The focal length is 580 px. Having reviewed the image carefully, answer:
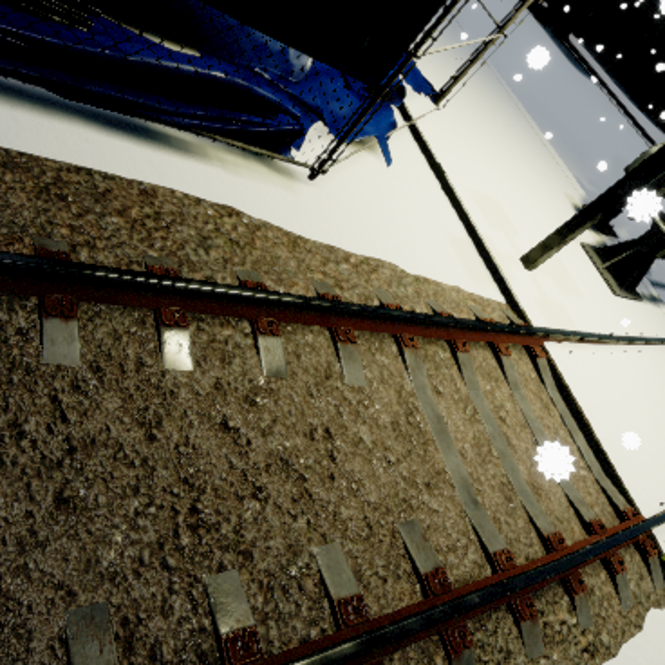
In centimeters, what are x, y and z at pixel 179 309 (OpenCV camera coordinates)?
(-92, -14, 349)

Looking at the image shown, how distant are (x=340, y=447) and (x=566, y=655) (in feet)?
7.08

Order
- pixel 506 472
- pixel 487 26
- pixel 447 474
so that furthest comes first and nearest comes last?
pixel 487 26 → pixel 506 472 → pixel 447 474

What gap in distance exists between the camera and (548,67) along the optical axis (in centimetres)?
2044

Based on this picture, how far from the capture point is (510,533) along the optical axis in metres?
4.41

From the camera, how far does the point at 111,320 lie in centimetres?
323

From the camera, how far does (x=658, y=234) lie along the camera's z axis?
8.84 meters

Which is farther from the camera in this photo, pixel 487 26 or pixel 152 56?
pixel 487 26

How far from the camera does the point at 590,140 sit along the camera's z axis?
674 inches

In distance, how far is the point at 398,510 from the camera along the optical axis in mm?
3825

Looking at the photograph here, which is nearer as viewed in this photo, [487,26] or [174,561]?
[174,561]

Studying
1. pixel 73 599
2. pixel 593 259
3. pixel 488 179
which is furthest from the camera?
pixel 593 259

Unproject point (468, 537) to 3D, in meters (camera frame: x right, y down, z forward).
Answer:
(0.95, 1.41, 4.10)

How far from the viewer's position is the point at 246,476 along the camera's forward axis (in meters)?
3.24

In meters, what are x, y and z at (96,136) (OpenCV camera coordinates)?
(-1.72, -1.44, 4.16)

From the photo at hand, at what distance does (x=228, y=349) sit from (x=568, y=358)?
177 inches

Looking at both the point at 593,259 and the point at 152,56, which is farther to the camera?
the point at 593,259

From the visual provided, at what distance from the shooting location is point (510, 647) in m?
3.76

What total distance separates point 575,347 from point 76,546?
598cm

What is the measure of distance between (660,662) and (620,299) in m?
5.70

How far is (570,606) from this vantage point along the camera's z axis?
14.3ft

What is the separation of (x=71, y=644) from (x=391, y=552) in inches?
73.9

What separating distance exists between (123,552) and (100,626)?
12.2 inches
